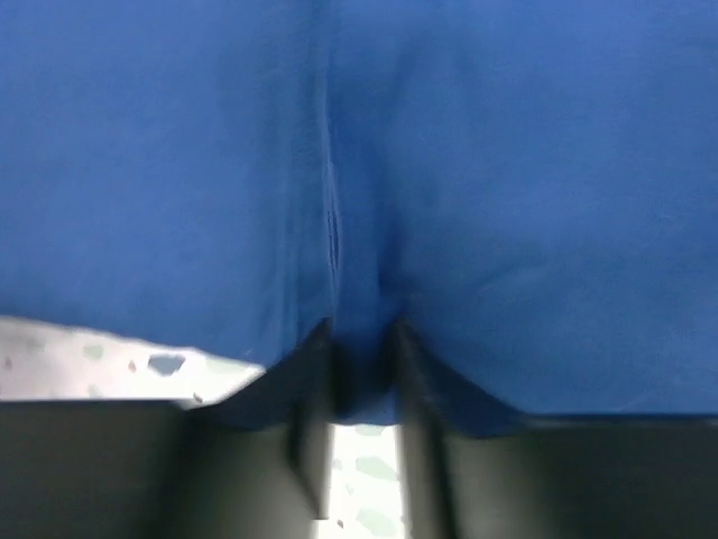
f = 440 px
How far apart, point to point, are the point at (518, 154) and the point at (513, 395) in millimeters?
85 millimetres
Say which is more distant from the camera: the point at (521, 447) or the point at (386, 357).
The point at (386, 357)
Taking depth into account, what's the distance between the point at (273, 152) and the point at (659, 300) in millimeters?
138 millimetres
Estimate the distance between the camera and the point at (518, 154). Measure in millimeters.
138 millimetres
How far into the scene is the point at (273, 152), counting from the camera in millimeters?
154 millimetres
I'm wondering how far the point at (282, 26) is from the point at (386, 357). Measure in millimeters.
112 millimetres
